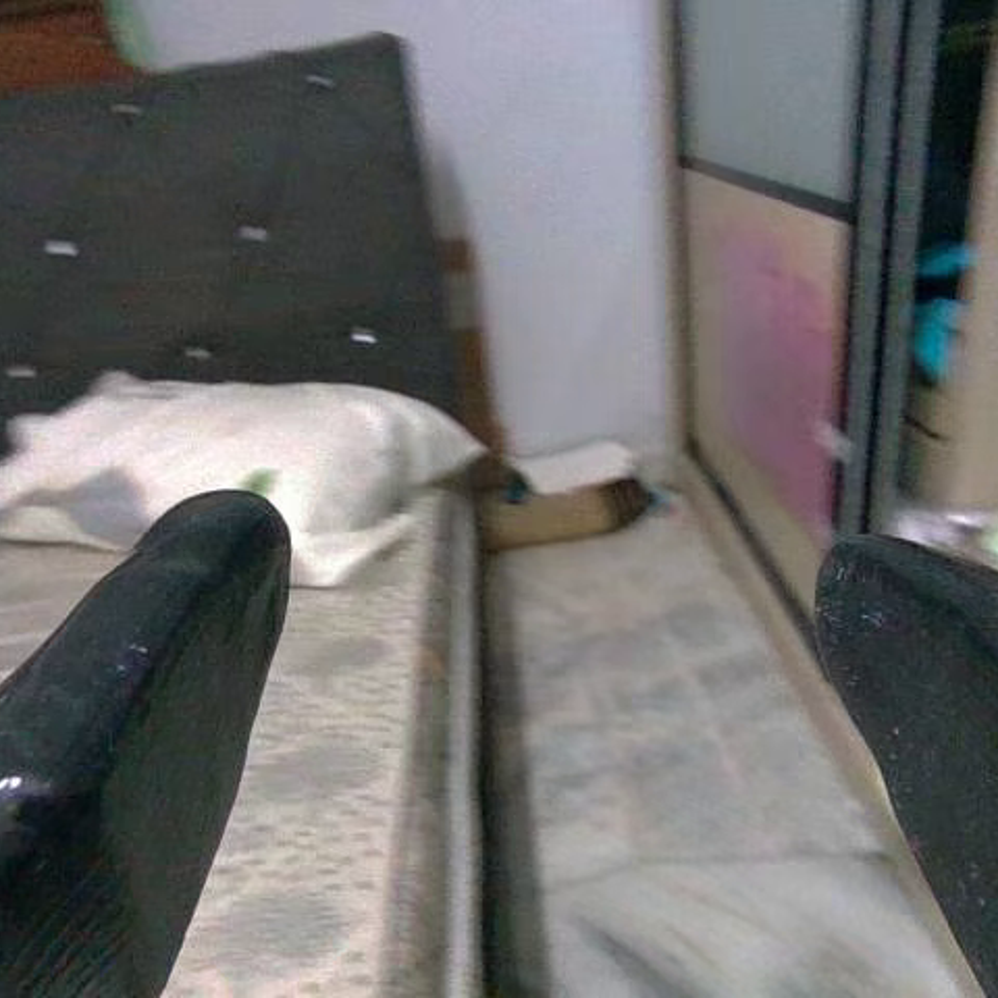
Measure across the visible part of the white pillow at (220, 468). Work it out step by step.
Physical size ≈ 55.5 cm
Edges: (10, 435), (415, 499)
Size in the image = √((415 − 10)² + (499 − 435)²) = 410 px
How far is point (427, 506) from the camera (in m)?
1.076
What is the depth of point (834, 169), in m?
0.928
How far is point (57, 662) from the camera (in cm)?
6.5
